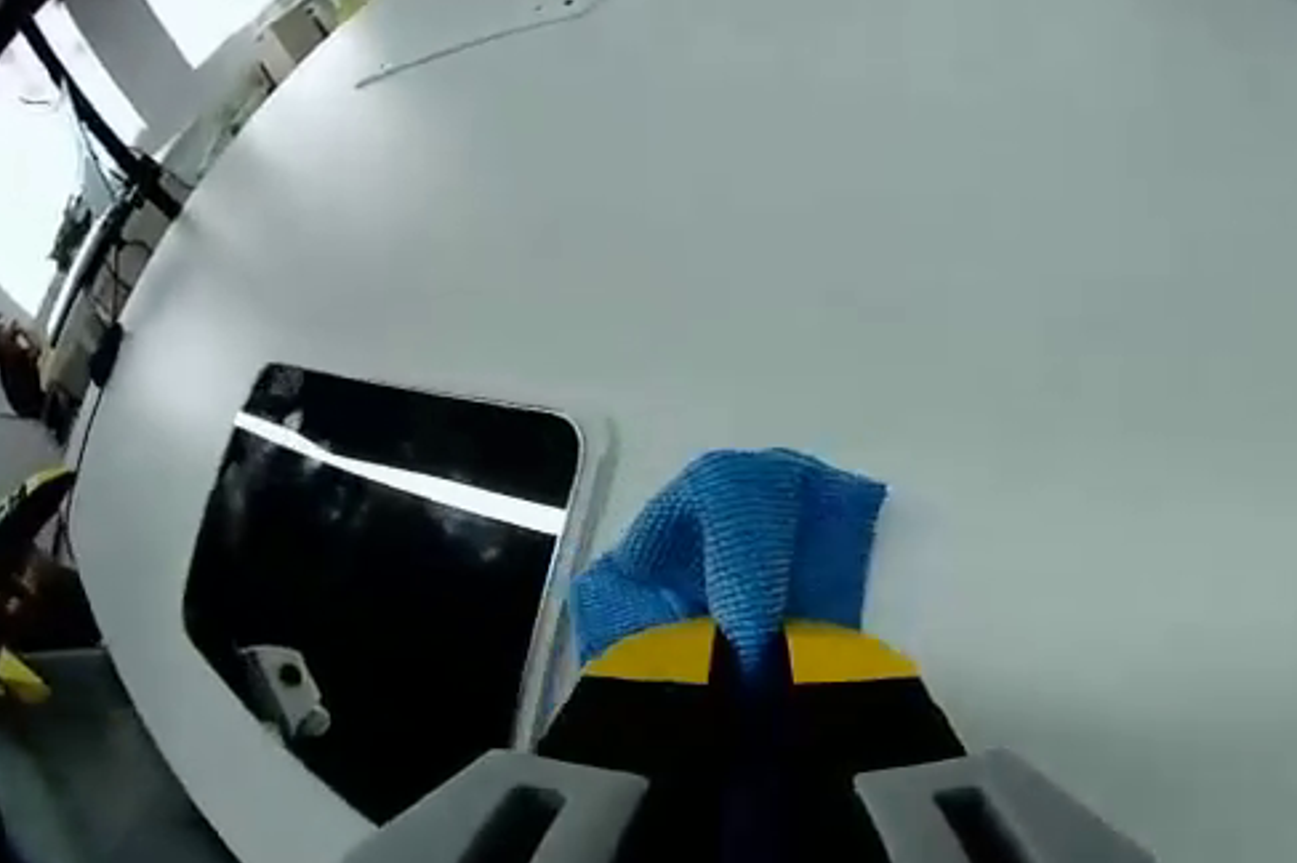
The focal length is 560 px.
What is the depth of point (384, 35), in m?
0.538
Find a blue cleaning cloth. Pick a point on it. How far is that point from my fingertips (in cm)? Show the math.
Where the fingertips would meet: pixel (767, 601), depth: about 12.8 cm
Blue cleaning cloth: pixel (755, 542), depth: about 10.4 cm
Ahead = object depth - fingertip depth = 10.4 - 12.8 = -2.4 cm
Right of the fingertips: about -0.5 cm
Down from the fingertips: about -2.3 cm
Total distance = sqrt(ahead^2 + right^2 + down^2) = sqrt((-2.4)^2 + (-0.5)^2 + (-2.3)^2) = 3.4 cm
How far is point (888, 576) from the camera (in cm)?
13.7
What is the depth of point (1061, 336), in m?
0.158
